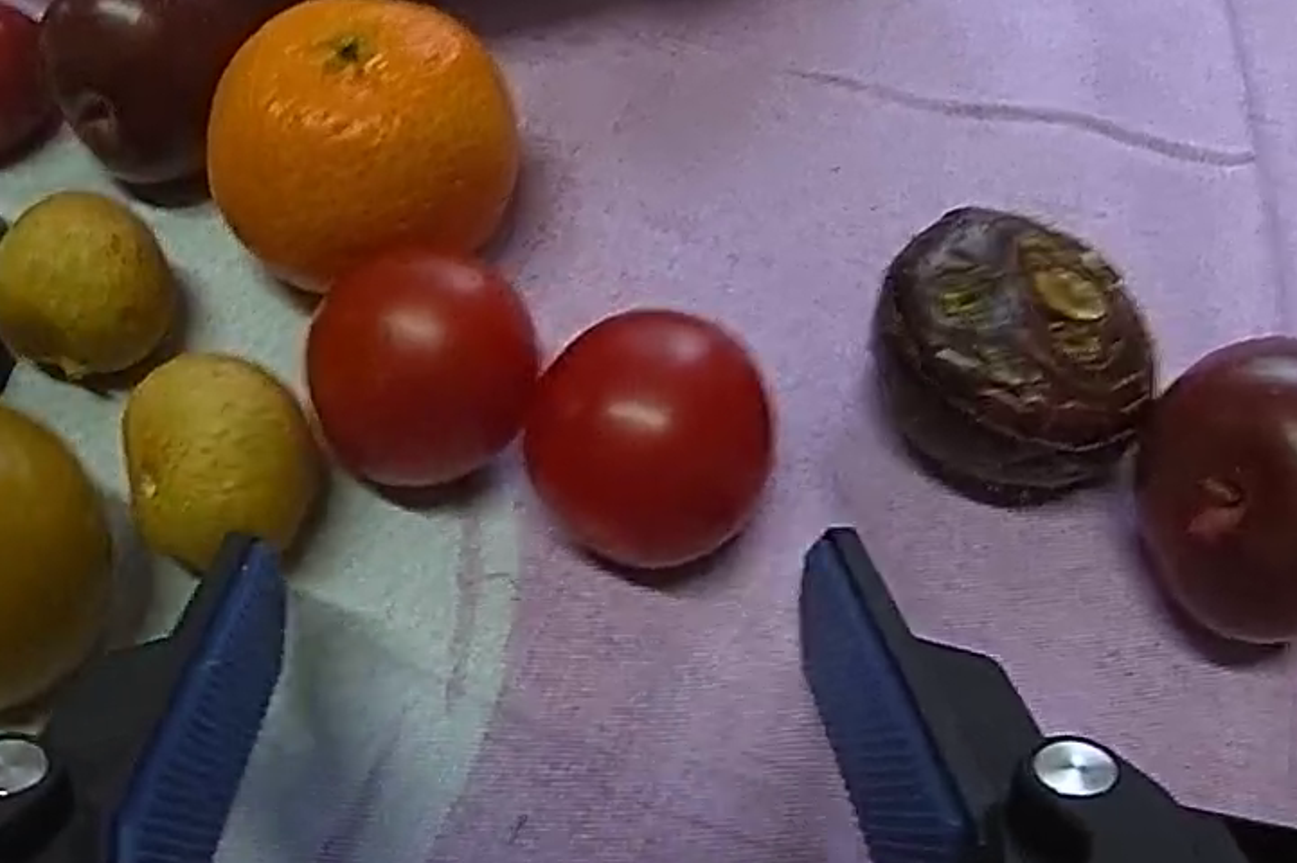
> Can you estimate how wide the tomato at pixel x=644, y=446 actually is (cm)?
2.9 centimeters
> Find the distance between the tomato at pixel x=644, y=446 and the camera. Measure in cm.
12.3 centimeters
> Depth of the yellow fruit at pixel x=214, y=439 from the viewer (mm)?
128 millimeters
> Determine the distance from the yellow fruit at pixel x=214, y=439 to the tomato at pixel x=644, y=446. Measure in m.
0.051 meters
